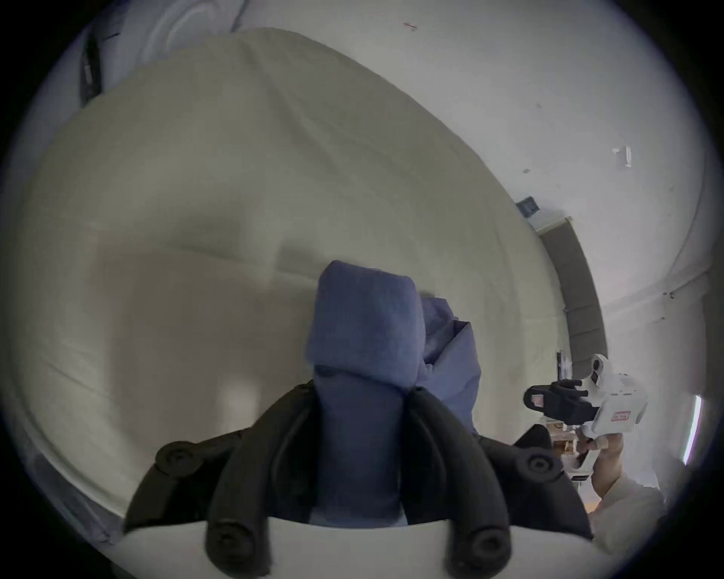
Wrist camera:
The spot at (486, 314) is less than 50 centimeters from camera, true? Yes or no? Yes.
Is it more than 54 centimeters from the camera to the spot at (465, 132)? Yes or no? Yes.
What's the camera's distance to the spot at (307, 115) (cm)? Roughly 22.0 centimeters.
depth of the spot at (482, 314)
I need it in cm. Roughly 30.2 centimeters.
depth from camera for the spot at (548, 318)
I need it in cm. Roughly 66.2 centimeters.
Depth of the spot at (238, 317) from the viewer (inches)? Roughly 4.8 inches.
